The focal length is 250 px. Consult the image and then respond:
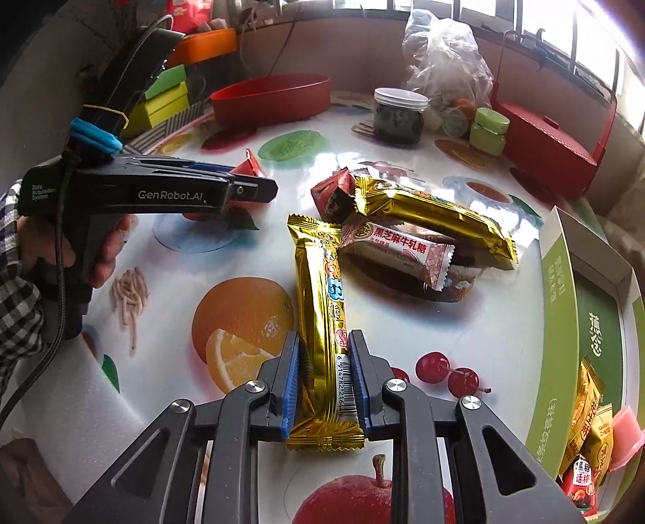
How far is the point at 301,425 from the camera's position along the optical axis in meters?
0.092

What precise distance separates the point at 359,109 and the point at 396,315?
0.376 meters

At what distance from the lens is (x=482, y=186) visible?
0.213 meters

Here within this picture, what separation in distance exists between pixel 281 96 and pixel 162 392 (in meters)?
0.369

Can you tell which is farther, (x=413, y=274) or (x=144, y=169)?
(x=413, y=274)

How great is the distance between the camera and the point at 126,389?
0.112 meters

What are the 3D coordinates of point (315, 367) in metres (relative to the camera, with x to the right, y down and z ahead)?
(-0.003, 0.040, 0.100)

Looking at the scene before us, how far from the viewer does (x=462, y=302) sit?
13.8 centimetres

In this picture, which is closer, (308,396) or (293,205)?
(308,396)

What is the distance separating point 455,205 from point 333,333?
12.5 cm

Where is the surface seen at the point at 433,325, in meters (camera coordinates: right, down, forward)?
(0.064, 0.029, 0.131)

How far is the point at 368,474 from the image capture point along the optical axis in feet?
0.289

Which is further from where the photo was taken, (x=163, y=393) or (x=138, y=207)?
(x=163, y=393)

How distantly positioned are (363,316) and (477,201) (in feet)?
0.553

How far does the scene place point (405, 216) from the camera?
15.4 centimetres

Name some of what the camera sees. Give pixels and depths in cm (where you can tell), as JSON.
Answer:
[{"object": "green-edged box lid", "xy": [593, 322]}, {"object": "white sesame candy", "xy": [397, 251], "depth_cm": 14.3}, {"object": "red packet", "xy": [334, 196], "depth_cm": 17.0}, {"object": "long gold snack bar", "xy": [322, 322], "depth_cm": 10.8}]

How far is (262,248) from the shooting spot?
0.562 ft

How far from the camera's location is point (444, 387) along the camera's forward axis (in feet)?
0.359
